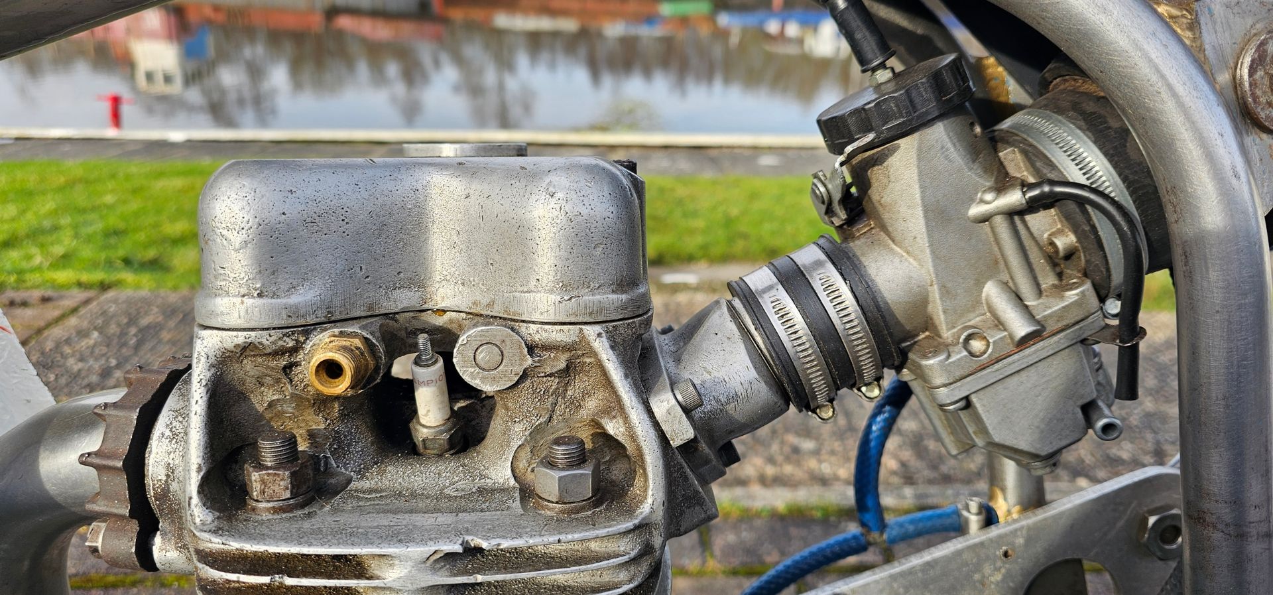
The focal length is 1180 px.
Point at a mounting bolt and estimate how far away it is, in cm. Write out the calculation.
Location: (279, 475)
Opposite edges: (275, 513), (282, 432)
Size in the image = √((282 − 275)² + (513 − 432)²) = 81 px
Actual size ≈ 2.8 cm
Depth = focal length × actual size ÷ size in the image = 1180 × 2.8 ÷ 81 = 40.8 cm
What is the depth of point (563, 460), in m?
0.411
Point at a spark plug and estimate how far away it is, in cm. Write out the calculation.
Location: (433, 404)
Opposite edges: (422, 333), (439, 454)
Size in the image = √((439 − 422)² + (454 − 333)²) = 122 px
Actual size ≈ 4.5 cm
Depth = focal length × actual size ÷ size in the image = 1180 × 4.5 ÷ 122 = 43.5 cm
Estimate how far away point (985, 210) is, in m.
0.428
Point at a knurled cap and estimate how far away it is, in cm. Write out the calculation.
Location: (896, 105)
Opposite edges: (823, 138), (967, 73)
Size in the image = √((967 − 823)² + (138 − 73)²) = 158 px
Actual size ≈ 5.7 cm
Depth = focal length × actual size ÷ size in the image = 1180 × 5.7 ÷ 158 = 42.6 cm
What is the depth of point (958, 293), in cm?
44.0
